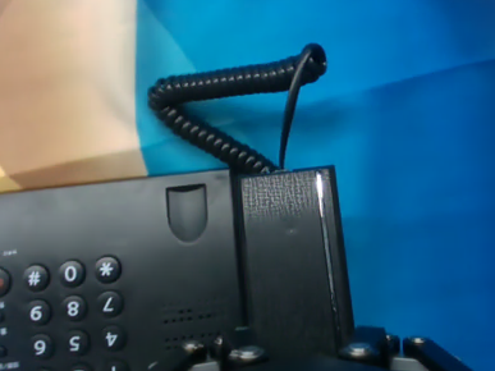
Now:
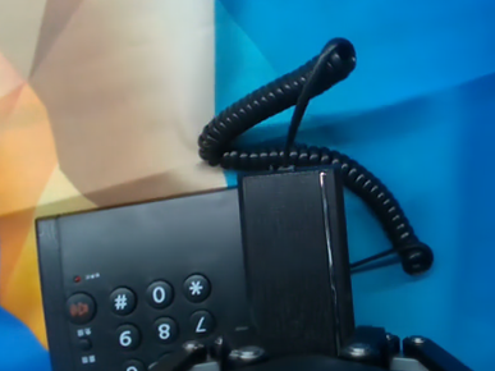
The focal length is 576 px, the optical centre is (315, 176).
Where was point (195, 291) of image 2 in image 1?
[105, 272]
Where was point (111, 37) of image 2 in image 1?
[42, 29]
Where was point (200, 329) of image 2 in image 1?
[107, 308]
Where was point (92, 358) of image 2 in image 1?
[3, 331]
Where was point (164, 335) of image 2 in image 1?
[72, 312]
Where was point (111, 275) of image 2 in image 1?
[28, 253]
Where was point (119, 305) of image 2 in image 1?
[32, 281]
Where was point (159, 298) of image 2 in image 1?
[70, 277]
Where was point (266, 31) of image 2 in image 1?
[187, 31]
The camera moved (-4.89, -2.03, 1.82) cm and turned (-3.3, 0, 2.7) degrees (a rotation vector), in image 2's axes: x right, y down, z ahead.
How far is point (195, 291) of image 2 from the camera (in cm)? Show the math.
Match in image 1: (105, 272)
Lens distortion: small
Corrected for the turn = (105, 272) rotated by (3.3, 0, -2.7) degrees = (111, 248)
Disparity in x = 111 − 195 = -84 px
Pixels from centre = 111 − 315 = -204 px
Depth = (focal length × move right − pixels from centre × move ahead) ÷ disparity = (576 × (-4.89) − (-204) × 1.82) ÷ (-84) = (-2816.64 − (-371.28)) ÷ (-84) = -2445.36 ÷ (-84) = 29.1 cm
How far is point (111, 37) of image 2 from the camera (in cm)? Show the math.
Match in image 1: (42, 29)
Lens distortion: small
Corrected for the turn = (42, 29) rotated by (3.3, 0, -2.7) degrees = (30, 6)
Disparity in x = 30 − 111 = -81 px
Pixels from centre = 30 − 315 = -285 px
Depth = (focal length × move right − pixels from centre × move ahead) ÷ disparity = (576 × (-4.89) − (-285) × 1.82) ÷ (-81) = (-2816.64 − (-518.7)) ÷ (-81) = -2297.94 ÷ (-81) = 28.4 cm
